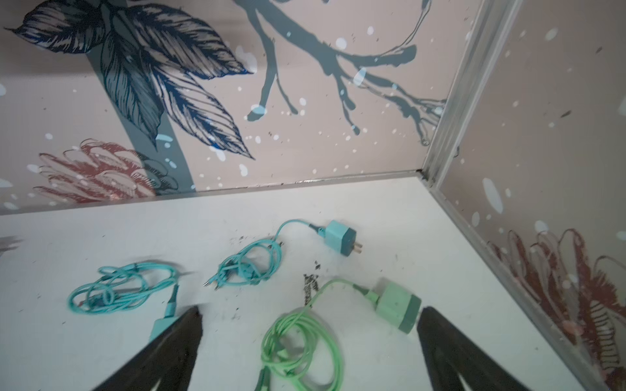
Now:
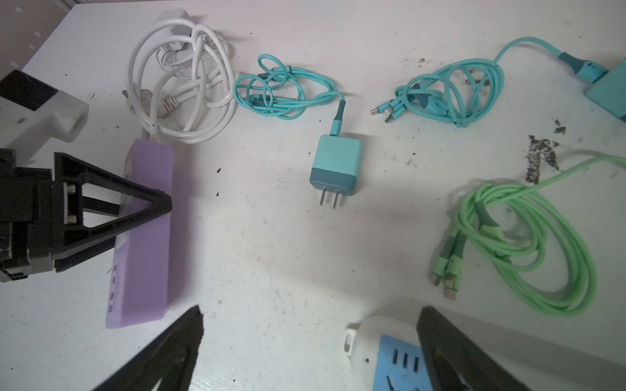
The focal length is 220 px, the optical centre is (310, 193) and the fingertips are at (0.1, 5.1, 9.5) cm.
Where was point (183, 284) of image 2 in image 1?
out of view
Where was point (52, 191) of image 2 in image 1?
out of view
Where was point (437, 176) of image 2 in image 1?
[253, 321]
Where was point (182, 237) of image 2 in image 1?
out of view
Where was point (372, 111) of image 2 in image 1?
[204, 284]
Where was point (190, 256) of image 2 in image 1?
out of view
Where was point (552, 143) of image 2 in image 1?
[315, 276]
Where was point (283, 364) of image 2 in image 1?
out of view
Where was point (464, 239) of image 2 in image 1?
[268, 370]
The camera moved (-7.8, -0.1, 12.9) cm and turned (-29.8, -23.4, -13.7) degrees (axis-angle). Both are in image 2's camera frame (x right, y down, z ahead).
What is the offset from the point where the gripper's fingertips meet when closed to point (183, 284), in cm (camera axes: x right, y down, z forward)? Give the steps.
Match in image 1: out of view, so can't triangulate
Estimated depth ≈ 21.6 cm
Right of the camera ≈ -12.6 cm
Down from the camera ≈ 8.4 cm
Offset = (right, down, depth) − fingertips = (-12.6, 8.4, 21.6) − (0.1, 5.1, 9.5) = (-12.7, 3.3, 12.1) cm
Between the fingers? no
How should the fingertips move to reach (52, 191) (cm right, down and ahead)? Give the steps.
Match in image 1: out of view, so can't triangulate
Estimated depth ≈ 14.3 cm
Right of the camera = (x − centre x) × depth ÷ focal length = (52 − 310) × 14.3 ÷ 220 = -16.8 cm
Down from the camera = (y − centre y) × depth ÷ focal length = (191 − 193) × 14.3 ÷ 220 = -0.1 cm
Offset = (right, down, depth) − fingertips = (-16.8, -0.1, 14.3) − (0.1, 5.1, 9.5) = (-16.9, -5.2, 4.8) cm
Between the fingers? no
